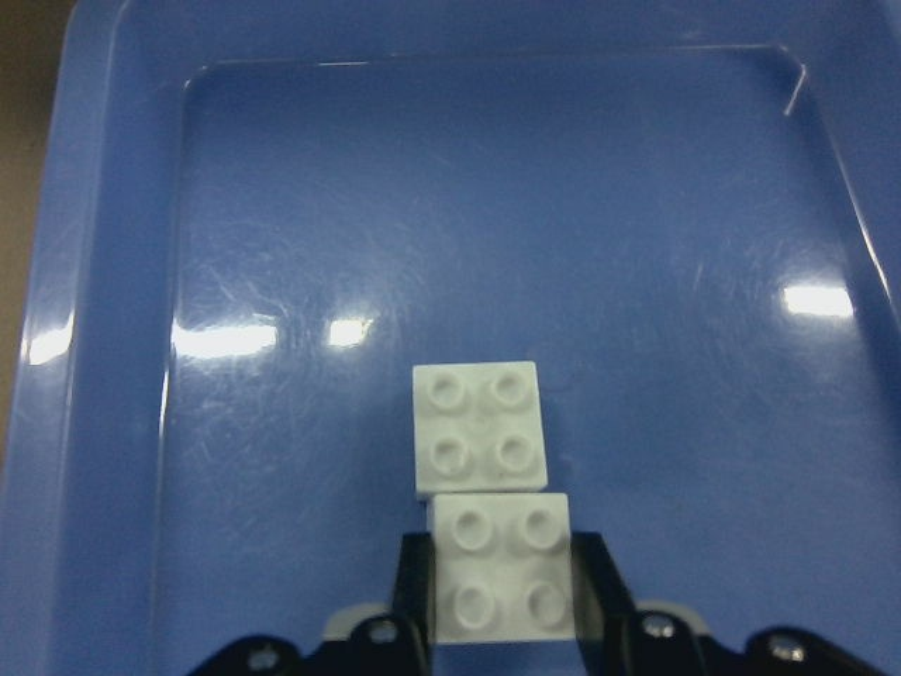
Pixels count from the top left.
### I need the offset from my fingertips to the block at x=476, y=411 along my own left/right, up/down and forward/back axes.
Left: 6 millimetres, then up: 39 millimetres, then forward: 6 millimetres

